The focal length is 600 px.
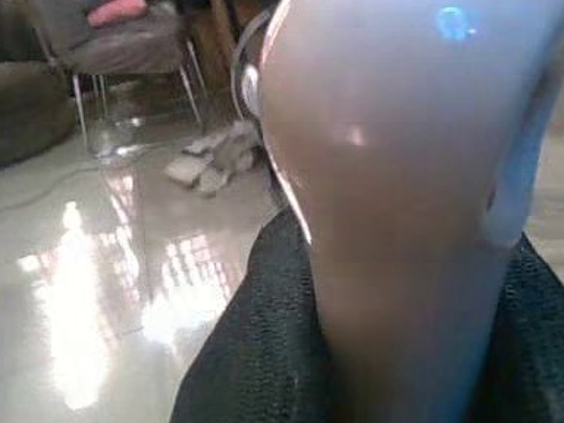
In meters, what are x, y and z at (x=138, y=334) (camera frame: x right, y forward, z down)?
(-0.286, 1.253, 0.249)

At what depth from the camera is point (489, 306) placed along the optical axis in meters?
0.060

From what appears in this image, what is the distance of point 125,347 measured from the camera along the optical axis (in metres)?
1.224

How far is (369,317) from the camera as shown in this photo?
6.0cm

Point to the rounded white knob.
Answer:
(409, 134)

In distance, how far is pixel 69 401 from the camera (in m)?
1.128

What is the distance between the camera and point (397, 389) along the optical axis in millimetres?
64

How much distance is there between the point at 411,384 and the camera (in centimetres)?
6.3

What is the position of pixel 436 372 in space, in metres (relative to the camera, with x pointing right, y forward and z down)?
(0.016, 0.062, 0.017)

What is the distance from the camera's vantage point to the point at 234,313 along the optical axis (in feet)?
0.260

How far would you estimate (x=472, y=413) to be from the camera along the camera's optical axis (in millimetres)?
73
